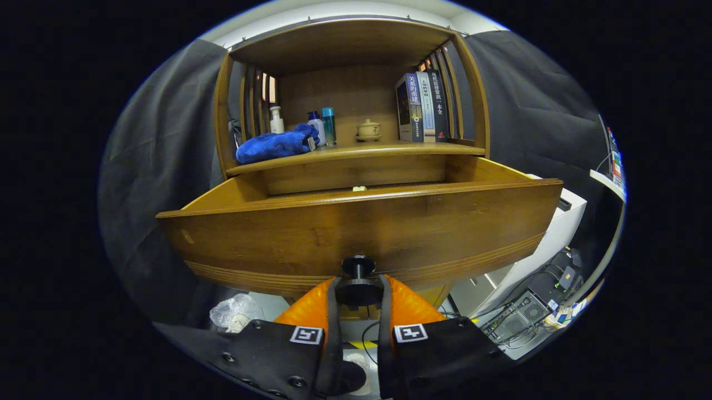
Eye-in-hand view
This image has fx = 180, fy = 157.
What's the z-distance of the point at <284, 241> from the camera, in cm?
14.1 cm
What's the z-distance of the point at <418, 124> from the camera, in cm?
44.0 cm
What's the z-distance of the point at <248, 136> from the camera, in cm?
39.6 cm
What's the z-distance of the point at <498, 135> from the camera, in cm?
89.4 cm
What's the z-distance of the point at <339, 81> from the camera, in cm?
53.2 cm
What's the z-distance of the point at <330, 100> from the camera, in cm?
57.0 cm
